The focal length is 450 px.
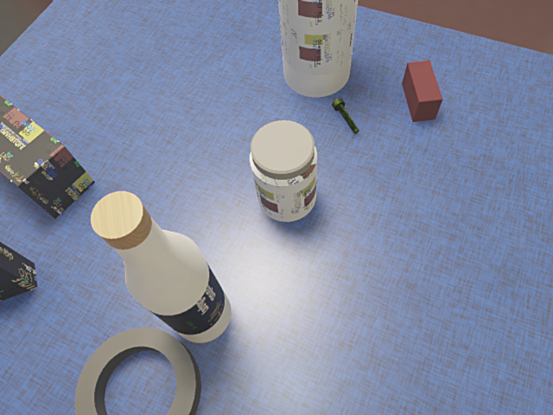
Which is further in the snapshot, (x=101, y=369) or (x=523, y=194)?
(x=523, y=194)

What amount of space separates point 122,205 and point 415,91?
0.393 meters

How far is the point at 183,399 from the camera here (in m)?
0.404

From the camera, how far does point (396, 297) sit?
0.457 m

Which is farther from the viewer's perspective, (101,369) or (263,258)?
(263,258)

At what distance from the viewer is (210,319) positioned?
0.398m

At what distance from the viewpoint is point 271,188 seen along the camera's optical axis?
0.434 metres

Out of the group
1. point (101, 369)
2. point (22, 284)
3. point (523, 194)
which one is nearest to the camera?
point (101, 369)

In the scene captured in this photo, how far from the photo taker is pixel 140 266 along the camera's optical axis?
0.291 metres

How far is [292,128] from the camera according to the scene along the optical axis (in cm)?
43.1

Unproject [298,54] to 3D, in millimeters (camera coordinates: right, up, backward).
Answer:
(26, 178, -526)

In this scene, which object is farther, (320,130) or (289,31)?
(320,130)

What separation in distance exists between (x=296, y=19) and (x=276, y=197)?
0.195m

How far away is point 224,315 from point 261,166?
5.75 inches

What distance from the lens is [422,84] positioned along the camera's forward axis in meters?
0.530

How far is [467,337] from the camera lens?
43.5 cm

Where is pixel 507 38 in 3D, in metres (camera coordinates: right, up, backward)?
(0.953, 0.696, -1.854)

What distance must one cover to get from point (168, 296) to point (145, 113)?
33.9 centimetres

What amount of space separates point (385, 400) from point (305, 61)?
374 mm

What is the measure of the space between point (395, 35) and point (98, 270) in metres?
0.489

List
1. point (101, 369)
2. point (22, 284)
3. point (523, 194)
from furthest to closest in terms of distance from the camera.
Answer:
point (523, 194), point (22, 284), point (101, 369)

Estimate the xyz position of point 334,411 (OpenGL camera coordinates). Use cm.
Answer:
(5.4, -18.8, -41.3)

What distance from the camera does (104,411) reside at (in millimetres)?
422
